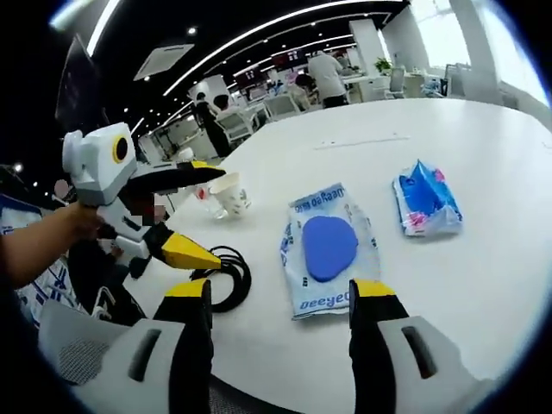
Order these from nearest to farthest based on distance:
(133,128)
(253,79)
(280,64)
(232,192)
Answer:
1. (232,192)
2. (280,64)
3. (253,79)
4. (133,128)

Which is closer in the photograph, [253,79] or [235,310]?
[235,310]

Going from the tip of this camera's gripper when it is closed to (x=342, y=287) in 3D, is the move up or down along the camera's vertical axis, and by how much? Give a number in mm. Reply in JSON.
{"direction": "down", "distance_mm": 43}

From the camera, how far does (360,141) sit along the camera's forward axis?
0.468m

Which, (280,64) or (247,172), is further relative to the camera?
(280,64)

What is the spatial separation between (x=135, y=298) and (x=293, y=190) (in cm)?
46.4

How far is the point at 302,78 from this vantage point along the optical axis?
1948 mm

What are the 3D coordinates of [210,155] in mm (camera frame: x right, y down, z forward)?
(-1727, -1216, 4245)

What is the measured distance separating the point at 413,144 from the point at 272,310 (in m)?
0.485

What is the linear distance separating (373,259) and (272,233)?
173 mm

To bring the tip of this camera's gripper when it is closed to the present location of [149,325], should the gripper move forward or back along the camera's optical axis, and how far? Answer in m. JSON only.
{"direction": "back", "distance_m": 0.077}

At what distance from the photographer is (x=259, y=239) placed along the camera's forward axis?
312 mm

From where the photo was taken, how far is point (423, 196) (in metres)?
0.220

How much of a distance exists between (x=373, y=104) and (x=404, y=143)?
1.834 ft

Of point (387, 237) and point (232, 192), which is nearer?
point (387, 237)

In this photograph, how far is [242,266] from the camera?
269 millimetres

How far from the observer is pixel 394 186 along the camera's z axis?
10.88 inches

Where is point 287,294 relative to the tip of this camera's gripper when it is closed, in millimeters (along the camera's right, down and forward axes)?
(-1, 59, 83)

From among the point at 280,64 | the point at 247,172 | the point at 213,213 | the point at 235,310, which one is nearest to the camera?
the point at 235,310

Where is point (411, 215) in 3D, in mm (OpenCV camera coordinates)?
(191, 16, 214)

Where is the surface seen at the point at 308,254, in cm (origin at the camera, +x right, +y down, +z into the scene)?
(3.9, 6.7, 23.9)

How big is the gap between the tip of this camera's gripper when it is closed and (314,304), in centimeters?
7.4

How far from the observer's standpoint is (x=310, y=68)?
2.091 meters

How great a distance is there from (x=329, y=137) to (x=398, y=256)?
483 mm

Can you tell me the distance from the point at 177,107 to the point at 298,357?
619.9cm

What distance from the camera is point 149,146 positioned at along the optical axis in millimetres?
4322

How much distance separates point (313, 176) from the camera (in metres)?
0.410
